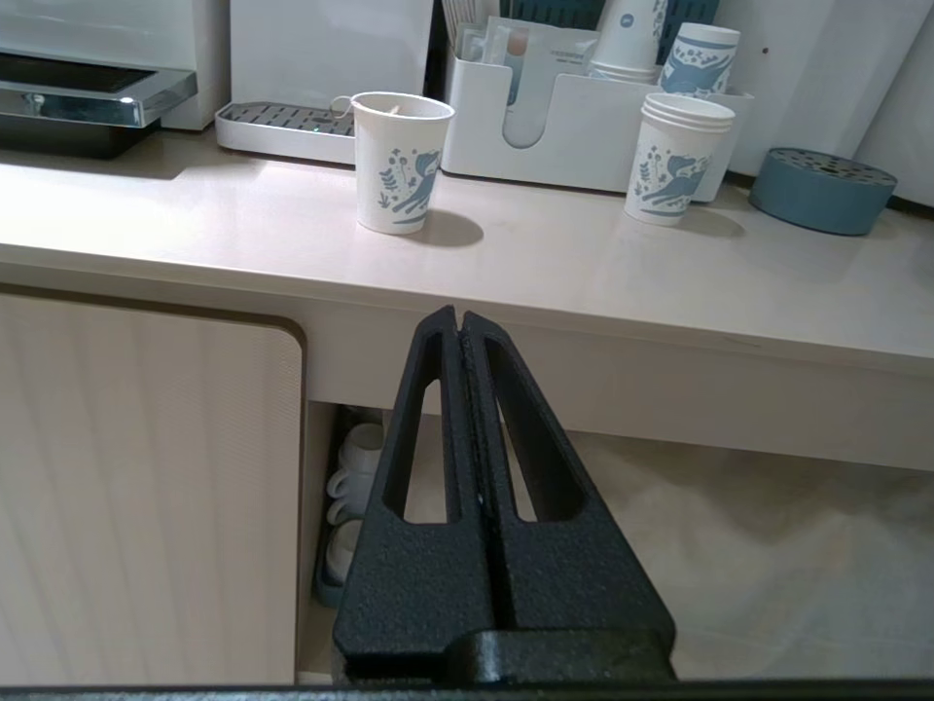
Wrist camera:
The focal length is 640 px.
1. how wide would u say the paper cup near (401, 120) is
6.2 cm
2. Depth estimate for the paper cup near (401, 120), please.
42.8 cm
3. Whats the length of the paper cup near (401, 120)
10.7 cm
